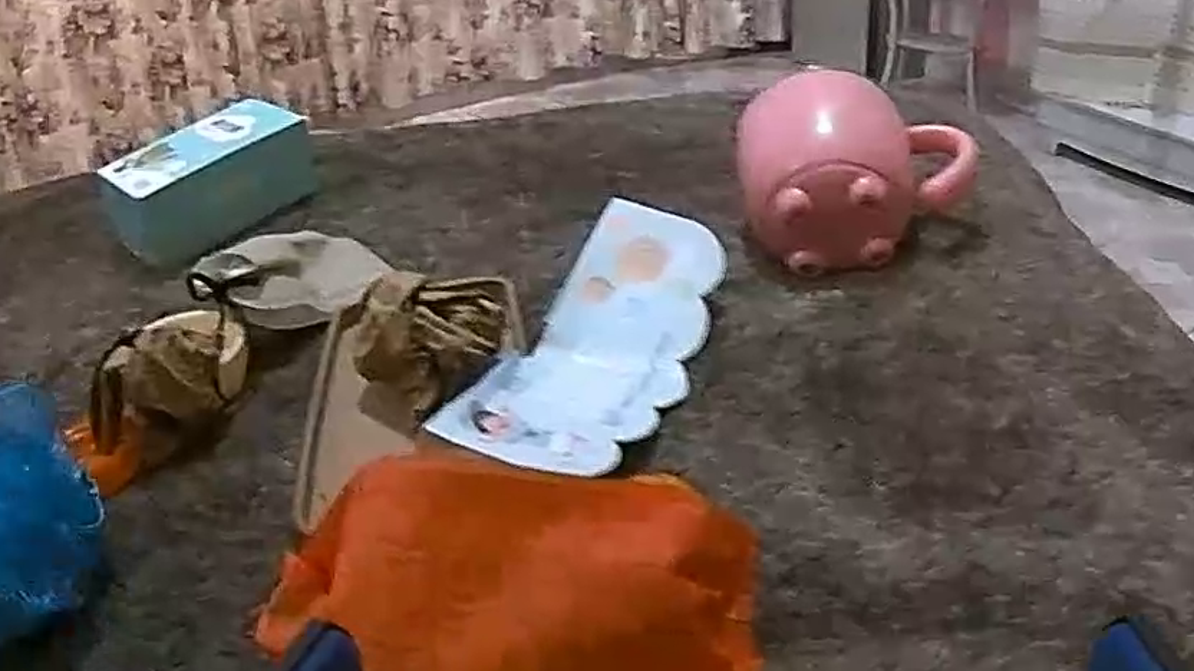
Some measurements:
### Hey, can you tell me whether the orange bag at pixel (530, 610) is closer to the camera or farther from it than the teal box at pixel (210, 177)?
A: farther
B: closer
B

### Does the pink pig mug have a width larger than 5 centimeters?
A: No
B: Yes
B

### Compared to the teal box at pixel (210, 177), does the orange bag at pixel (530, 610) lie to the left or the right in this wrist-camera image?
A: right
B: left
A

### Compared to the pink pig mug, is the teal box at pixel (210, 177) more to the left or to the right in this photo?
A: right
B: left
B

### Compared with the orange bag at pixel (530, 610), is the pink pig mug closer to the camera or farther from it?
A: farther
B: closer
A

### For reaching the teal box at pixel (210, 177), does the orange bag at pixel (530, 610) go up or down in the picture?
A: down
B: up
B

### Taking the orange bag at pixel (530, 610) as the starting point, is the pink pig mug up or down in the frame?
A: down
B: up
B

